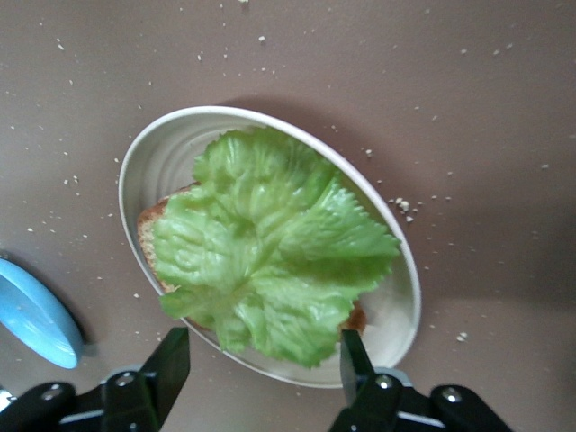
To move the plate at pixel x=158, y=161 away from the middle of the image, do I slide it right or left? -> Left
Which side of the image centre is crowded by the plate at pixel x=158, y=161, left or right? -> Left
